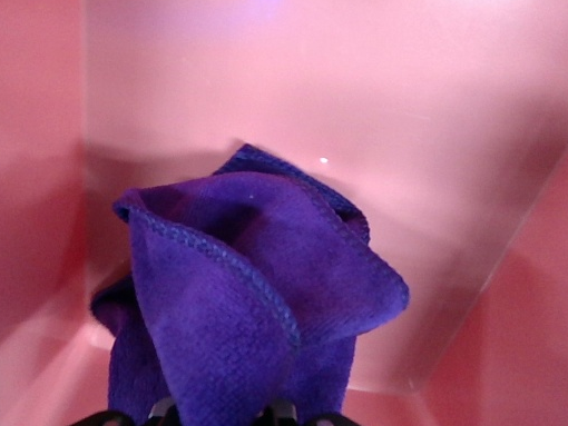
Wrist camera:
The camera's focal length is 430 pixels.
Which is nearer to us in this shot, point (449, 406) or the cloth @ (247, 310)?
The cloth @ (247, 310)
Which is nearer to us in this shot, point (502, 62) or point (430, 373)?
Point (502, 62)
Give an estimate of the distance between point (502, 62) and the cloth @ (247, 310). Give it in cm.
15.1 cm
Find the distance between point (521, 125) and the camera. Give it in cm.
19.9 cm
